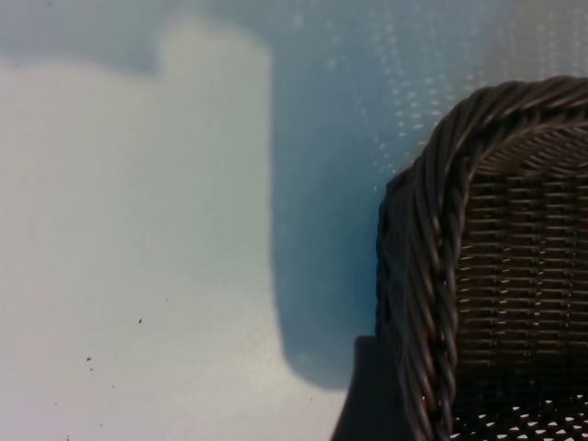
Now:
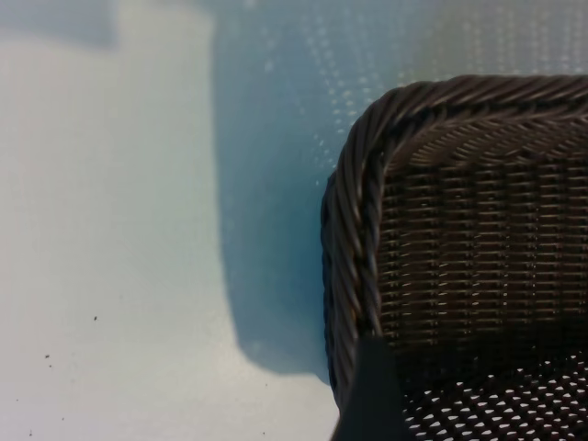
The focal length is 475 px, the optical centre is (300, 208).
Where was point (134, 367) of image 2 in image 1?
[178, 373]
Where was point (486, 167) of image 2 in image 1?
[556, 178]
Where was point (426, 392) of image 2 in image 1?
[480, 416]
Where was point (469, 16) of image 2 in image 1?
[544, 17]
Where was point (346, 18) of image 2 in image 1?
[415, 15]
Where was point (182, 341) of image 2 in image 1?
[228, 348]
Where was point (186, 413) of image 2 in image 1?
[228, 425]
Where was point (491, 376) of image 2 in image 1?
[548, 401]
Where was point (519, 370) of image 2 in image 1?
[579, 397]
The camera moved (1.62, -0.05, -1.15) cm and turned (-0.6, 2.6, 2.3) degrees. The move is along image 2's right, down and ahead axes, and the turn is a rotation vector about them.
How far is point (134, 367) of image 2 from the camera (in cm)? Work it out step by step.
Same point in image 1: (178, 373)
Lens distortion: small
Without the rotation = (178, 373) rotated by (0.6, -2.6, -2.3) degrees = (162, 375)
Shift in x = 162 - 134 = 28 px
Pixels from centre = 162 - 300 = -138 px
Depth = (focal length * move right - pixels from centre * move ahead) / shift = (475 * 1.62 - (-138) * (-1.15)) / 28 = (769.5 - 158.7) / 28 = 610.8 / 28 = 21.8 cm
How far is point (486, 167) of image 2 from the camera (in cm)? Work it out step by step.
Same point in image 1: (556, 178)
Lens distortion: small
Without the rotation = (556, 178) rotated by (0.6, -2.6, -2.3) degrees = (528, 164)
Shift in x = 528 - 486 = 42 px
Pixels from centre = 528 - 300 = 228 px
Depth = (focal length * move right - pixels from centre * move ahead) / shift = (475 * 1.62 - 228 * (-1.15)) / 42 = (769.5 - (-262.2)) / 42 = 1031.7 / 42 = 24.6 cm
